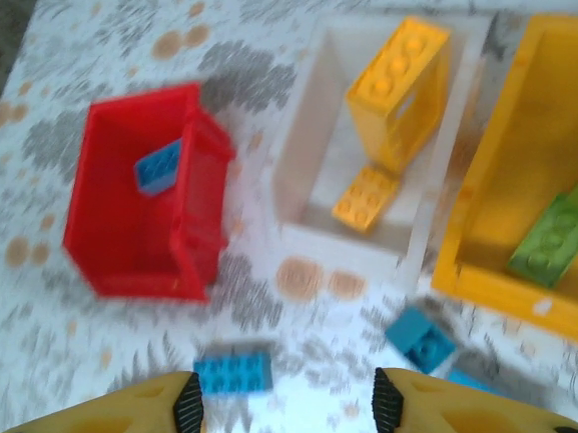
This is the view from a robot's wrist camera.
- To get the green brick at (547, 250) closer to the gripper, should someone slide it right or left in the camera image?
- left
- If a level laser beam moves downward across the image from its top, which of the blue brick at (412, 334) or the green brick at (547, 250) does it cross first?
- the green brick
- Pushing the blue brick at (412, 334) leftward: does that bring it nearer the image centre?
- yes
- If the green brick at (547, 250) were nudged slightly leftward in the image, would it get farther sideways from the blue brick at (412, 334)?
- no
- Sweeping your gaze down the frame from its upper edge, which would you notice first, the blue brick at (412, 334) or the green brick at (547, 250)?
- the green brick
